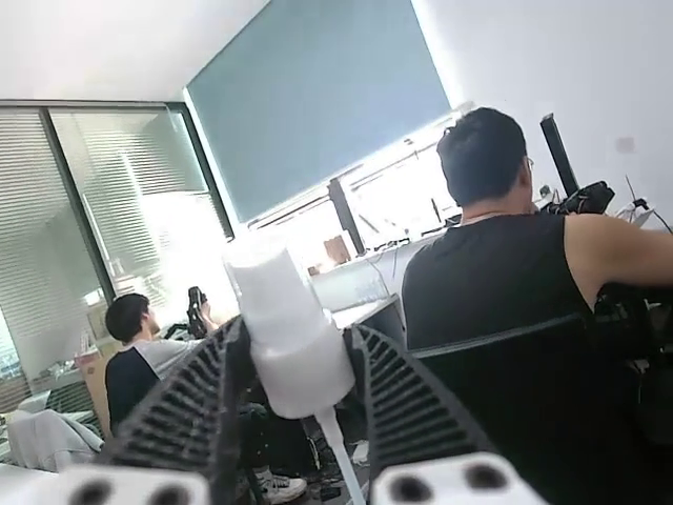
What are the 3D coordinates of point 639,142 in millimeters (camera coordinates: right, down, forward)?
(1169, -398, 1807)

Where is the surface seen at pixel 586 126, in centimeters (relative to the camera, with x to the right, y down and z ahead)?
(101.8, -48.2, 190.8)

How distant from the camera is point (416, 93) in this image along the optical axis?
2.302 metres

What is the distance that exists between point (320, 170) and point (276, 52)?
0.737 meters

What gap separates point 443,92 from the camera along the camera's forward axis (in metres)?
2.217

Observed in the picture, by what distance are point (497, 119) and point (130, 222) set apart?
9.256ft

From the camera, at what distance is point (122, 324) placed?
6.745 feet

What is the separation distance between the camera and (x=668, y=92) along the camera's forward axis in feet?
5.643

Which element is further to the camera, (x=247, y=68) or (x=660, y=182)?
(x=247, y=68)

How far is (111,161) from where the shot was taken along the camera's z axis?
3.211 metres

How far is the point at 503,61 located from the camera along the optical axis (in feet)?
6.710

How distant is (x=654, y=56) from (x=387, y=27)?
3.741 feet

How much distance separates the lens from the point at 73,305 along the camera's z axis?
290.5cm

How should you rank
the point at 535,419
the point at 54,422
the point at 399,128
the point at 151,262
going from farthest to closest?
the point at 151,262
the point at 399,128
the point at 54,422
the point at 535,419

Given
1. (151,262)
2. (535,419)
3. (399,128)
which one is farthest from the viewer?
(151,262)

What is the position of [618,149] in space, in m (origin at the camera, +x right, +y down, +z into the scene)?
(1.118, -0.380, 1.858)

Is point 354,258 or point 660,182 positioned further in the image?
point 354,258

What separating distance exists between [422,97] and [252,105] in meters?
1.187

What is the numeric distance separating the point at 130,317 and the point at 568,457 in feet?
5.947

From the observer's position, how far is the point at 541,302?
0.773m

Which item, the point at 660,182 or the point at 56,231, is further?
the point at 56,231

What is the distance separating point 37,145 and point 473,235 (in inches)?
119.26

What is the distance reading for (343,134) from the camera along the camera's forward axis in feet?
8.605
